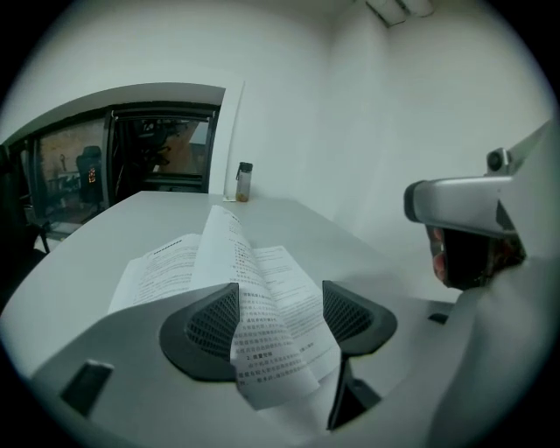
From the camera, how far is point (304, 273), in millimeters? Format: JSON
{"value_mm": 254}
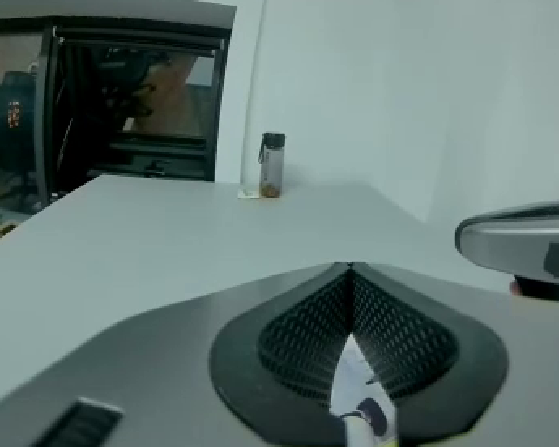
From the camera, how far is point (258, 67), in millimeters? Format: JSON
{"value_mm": 736}
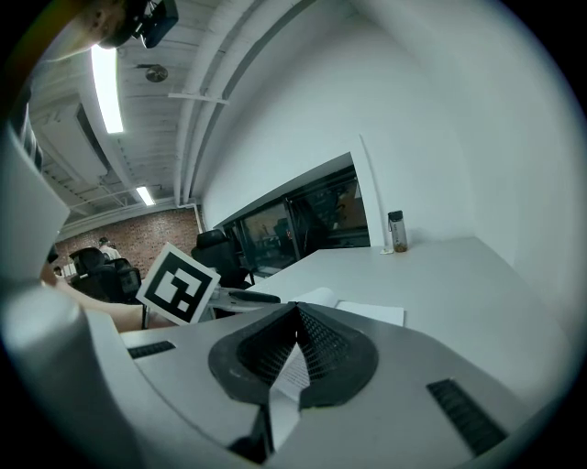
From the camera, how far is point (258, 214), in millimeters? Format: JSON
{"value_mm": 2201}
